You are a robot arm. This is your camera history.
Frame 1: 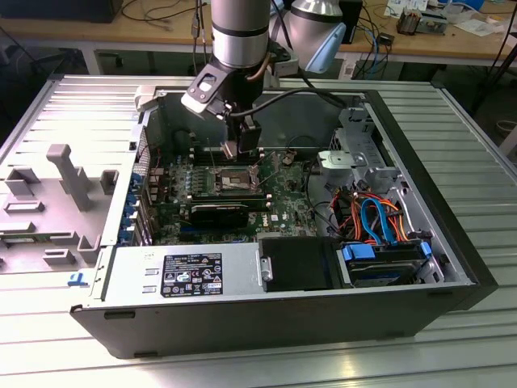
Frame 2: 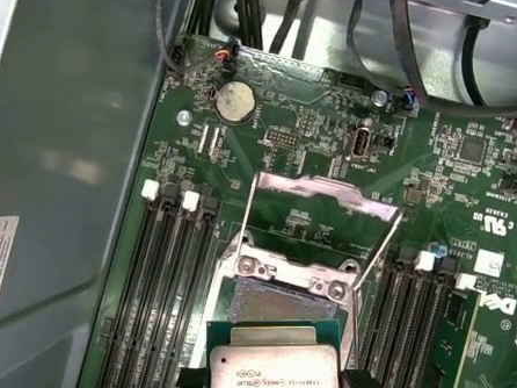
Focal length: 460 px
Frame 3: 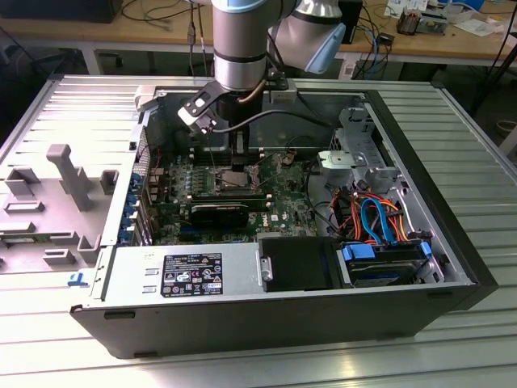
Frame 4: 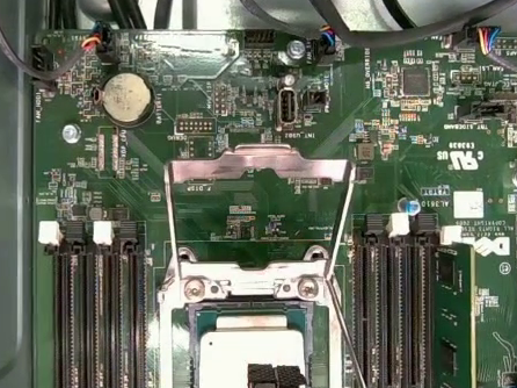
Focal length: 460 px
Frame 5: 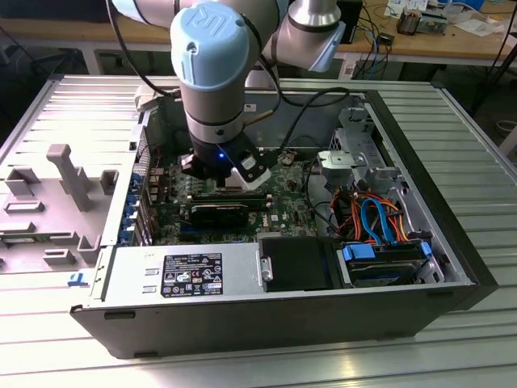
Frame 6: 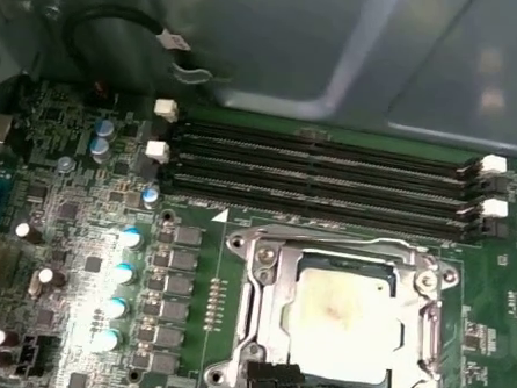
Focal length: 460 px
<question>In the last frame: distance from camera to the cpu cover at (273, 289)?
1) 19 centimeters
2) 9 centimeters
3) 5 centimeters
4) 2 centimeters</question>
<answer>1) 19 centimeters</answer>
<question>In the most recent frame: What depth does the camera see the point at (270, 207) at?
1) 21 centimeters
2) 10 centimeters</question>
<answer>1) 21 centimeters</answer>
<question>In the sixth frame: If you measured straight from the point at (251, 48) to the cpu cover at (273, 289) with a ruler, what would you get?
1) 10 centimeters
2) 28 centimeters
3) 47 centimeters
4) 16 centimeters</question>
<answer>1) 10 centimeters</answer>
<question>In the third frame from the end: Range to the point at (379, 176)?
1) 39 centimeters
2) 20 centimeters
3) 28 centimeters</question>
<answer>2) 20 centimeters</answer>
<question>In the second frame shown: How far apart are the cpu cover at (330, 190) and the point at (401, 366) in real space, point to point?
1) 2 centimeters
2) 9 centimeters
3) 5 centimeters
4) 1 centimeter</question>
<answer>2) 9 centimeters</answer>
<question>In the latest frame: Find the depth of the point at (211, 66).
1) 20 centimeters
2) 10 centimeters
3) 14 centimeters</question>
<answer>1) 20 centimeters</answer>
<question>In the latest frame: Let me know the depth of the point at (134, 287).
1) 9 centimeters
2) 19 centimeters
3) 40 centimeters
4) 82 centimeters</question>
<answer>2) 19 centimeters</answer>
